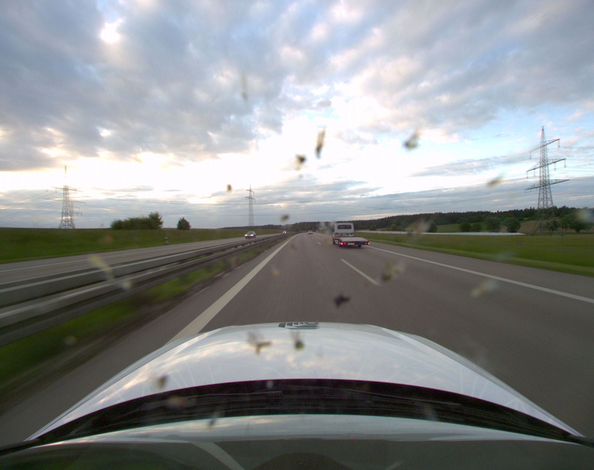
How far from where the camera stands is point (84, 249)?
23.3 m

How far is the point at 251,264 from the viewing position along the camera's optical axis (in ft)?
36.3

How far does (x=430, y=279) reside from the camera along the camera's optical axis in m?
7.45

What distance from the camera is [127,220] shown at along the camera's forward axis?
4513 cm

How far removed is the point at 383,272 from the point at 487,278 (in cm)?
295

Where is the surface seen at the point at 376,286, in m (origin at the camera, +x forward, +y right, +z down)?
(6.63, 2.11, 1.33)

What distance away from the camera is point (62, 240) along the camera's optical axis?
1025 inches

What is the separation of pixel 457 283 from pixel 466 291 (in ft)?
3.46

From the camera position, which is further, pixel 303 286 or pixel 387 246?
pixel 387 246

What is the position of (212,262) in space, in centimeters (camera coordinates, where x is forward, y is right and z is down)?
(863, -294, 94)

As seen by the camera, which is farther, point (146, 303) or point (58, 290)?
point (146, 303)

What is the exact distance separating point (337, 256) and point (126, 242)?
30.1 metres

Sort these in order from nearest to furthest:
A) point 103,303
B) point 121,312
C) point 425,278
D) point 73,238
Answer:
point 103,303
point 121,312
point 425,278
point 73,238

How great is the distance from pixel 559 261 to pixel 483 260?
2.70 meters

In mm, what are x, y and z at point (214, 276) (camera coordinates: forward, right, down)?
(8346, -2769, 1363)

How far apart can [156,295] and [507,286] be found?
8626mm

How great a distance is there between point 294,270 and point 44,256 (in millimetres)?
22219

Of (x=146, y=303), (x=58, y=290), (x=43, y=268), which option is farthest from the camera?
(x=43, y=268)

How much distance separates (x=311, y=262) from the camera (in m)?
11.5

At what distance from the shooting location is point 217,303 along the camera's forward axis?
5.27 meters

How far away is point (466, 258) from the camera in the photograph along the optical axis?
502 inches

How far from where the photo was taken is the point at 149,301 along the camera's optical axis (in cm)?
538

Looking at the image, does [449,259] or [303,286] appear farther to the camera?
[449,259]
